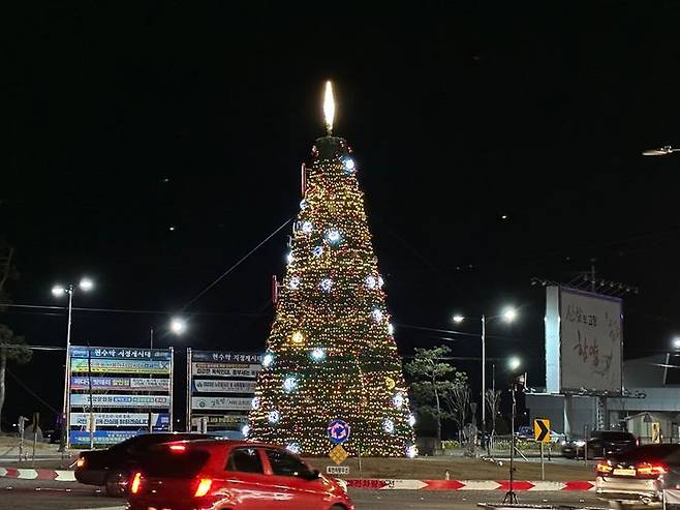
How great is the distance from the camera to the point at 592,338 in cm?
5597

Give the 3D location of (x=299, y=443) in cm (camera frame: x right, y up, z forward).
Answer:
(-136, -626, 3484)

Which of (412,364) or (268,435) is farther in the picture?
(412,364)

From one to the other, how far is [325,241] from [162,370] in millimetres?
20431

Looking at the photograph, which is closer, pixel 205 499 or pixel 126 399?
pixel 205 499

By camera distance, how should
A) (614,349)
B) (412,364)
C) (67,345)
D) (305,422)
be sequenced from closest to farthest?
(305,422) < (67,345) < (614,349) < (412,364)

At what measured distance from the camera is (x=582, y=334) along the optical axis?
55.2 m

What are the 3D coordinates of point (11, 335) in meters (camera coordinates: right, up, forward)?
(-18.52, -4.55, 59.09)

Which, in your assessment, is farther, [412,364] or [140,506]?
[412,364]

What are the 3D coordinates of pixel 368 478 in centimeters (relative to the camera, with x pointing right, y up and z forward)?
(79, -622, 2919)

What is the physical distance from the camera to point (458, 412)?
7862 centimetres

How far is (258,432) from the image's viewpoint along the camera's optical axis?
116 ft

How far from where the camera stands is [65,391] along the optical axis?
48.3 metres

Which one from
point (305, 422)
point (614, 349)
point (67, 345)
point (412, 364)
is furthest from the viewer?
point (412, 364)

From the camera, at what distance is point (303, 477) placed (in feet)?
47.9

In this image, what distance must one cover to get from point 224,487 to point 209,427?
135 ft

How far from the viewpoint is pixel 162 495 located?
43.8 feet

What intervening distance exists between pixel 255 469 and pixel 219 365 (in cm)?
4022

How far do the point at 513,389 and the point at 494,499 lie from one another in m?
21.8

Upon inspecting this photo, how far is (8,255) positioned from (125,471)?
41.3 metres

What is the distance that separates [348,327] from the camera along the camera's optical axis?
115 feet

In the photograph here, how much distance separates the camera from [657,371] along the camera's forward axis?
78.9 metres

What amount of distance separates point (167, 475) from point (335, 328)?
855 inches
